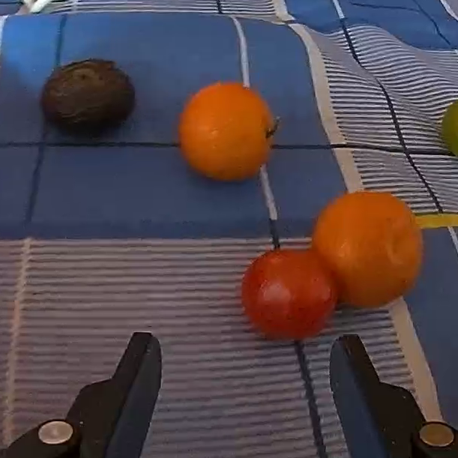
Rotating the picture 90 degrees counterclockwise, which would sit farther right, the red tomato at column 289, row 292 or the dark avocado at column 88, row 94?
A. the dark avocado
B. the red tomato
B.
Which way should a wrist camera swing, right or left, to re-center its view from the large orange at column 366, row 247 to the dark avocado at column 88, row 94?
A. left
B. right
A.
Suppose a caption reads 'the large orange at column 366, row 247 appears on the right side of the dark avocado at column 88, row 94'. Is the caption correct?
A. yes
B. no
A.
